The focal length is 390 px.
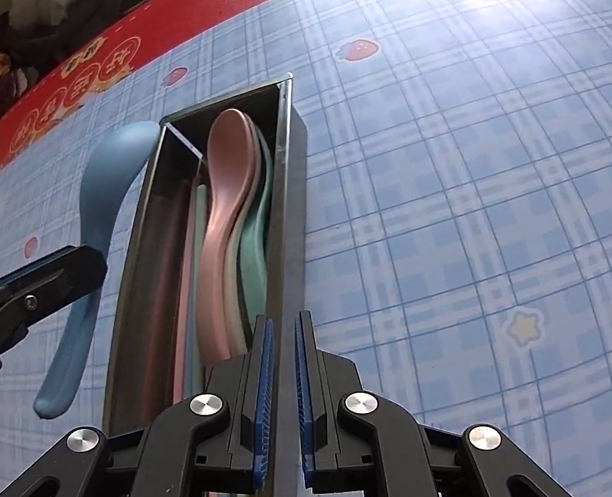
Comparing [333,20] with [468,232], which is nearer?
[468,232]

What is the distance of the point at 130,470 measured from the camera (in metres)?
0.062

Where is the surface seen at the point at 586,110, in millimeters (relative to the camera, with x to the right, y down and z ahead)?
(159, -75, 169)

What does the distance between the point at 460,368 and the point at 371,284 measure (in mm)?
58

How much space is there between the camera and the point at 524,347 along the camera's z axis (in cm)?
14.6

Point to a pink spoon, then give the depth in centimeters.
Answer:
[226,189], 21.0 centimeters

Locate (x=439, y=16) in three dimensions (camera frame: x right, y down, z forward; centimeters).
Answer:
(9.9, -16.6, 23.7)

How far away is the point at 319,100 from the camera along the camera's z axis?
0.245m

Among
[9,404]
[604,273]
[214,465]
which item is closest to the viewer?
[214,465]

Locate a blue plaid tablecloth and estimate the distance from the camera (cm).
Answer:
(509, 194), 17.4 cm

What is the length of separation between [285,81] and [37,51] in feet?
3.464

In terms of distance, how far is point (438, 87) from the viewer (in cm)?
21.3

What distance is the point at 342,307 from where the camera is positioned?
18.6 centimetres

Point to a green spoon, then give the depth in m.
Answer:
[256,251], 0.190 m

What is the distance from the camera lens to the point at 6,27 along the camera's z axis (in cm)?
79.7

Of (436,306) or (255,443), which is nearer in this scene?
(255,443)

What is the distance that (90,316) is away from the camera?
0.145 m

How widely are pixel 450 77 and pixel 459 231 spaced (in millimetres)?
103

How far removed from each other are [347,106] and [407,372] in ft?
0.525

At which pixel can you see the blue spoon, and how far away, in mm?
(105, 194), 157 mm

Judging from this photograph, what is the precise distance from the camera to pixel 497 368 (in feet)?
0.483
